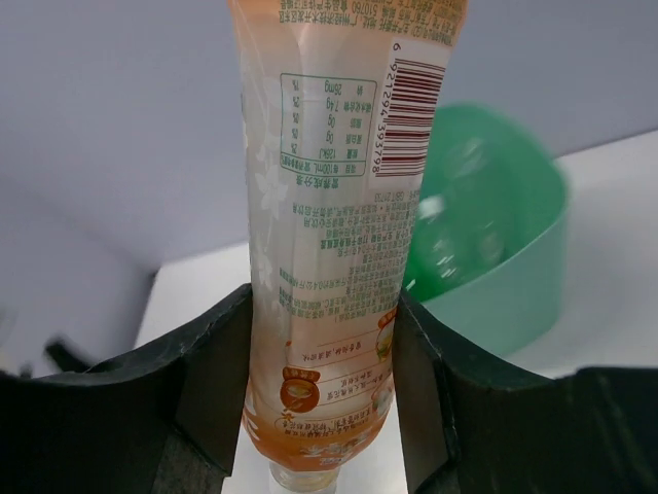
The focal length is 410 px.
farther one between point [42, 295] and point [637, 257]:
Point [42, 295].
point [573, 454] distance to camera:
34 millimetres.
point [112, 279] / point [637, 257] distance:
951 millimetres.
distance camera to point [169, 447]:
69 millimetres.
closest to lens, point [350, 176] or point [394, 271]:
Point [350, 176].
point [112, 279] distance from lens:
877 millimetres.
